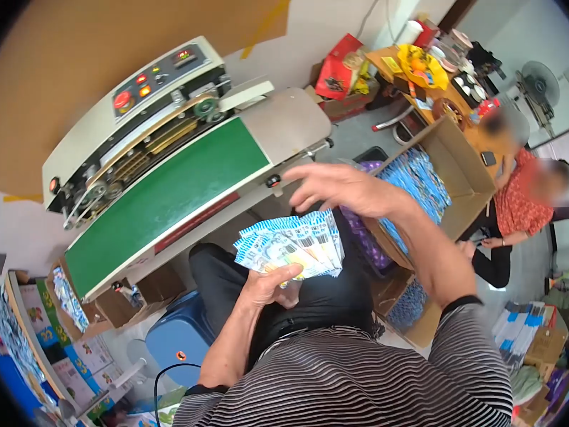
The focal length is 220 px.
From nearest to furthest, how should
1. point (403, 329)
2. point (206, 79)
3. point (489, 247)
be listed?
point (206, 79)
point (403, 329)
point (489, 247)

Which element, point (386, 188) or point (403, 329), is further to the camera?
point (403, 329)

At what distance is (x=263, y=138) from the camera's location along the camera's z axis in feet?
1.387

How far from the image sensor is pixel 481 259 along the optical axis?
3.029ft

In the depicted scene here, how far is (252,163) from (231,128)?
3.96 inches

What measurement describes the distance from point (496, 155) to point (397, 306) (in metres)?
0.886

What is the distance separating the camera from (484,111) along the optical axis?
522 mm

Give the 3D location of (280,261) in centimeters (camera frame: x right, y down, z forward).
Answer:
(-0.7, 7.0, 31.8)

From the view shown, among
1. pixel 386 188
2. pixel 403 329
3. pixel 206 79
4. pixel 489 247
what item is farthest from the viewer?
pixel 489 247

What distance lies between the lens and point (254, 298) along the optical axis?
0.331 metres

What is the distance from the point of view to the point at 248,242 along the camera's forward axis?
0.315 m

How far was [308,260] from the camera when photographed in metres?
0.302

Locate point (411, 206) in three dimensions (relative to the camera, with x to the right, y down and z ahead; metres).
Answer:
(0.164, -0.009, 0.248)

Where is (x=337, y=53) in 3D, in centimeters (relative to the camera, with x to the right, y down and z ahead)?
(23.6, -74.1, 78.8)

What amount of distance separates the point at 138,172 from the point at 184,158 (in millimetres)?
121

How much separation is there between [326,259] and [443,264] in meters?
0.178

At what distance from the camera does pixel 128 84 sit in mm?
315

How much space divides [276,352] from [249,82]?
20.87 inches

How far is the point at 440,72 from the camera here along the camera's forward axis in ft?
1.992

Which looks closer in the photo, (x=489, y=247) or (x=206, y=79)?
(x=206, y=79)

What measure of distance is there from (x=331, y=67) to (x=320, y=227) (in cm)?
90.9

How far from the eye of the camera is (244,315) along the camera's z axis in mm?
344
